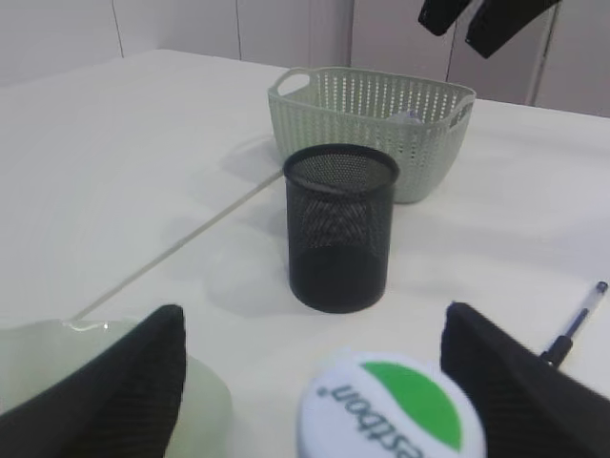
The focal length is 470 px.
(1) Any idea how far the surface at column 185, row 407 is from the surface at column 2, row 214? Use a full sentence.
Solution: Between the surface at column 185, row 407 and the surface at column 2, row 214, the distance is 35.9 cm.
(2) Determine whether the surface at column 185, row 407 or the surface at column 383, row 436 is closer to the camera. Use a full sentence.
Solution: Of the surface at column 383, row 436 and the surface at column 185, row 407, the one nearer the lens is the surface at column 383, row 436.
(3) Say which is more distant from the camera: the surface at column 30, row 253 or the surface at column 553, row 181. Use a full sentence.
Solution: In terms of distance to the camera, between the surface at column 30, row 253 and the surface at column 553, row 181 the larger belongs to the surface at column 553, row 181.
(4) Please tell me the depth of the surface at column 395, row 444 as seen from the camera. Use a full sentence.
Solution: Relative to the camera, the surface at column 395, row 444 sits at a depth of 7.6 cm.
(5) The surface at column 98, row 196 is how far from the camera? Use a full sentence.
Solution: The photo places the surface at column 98, row 196 at a depth of 51.3 cm.
(6) Estimate the distance from the camera to the surface at column 2, row 214. Use a full sentence.
Solution: The camera sees the surface at column 2, row 214 at a depth of 48.2 cm.
(7) Work out how far the surface at column 553, row 181 is from the surface at column 395, row 444. Use a full sentence.
Solution: The 3D distance between the surface at column 553, row 181 and the surface at column 395, row 444 comes to 53.1 cm.
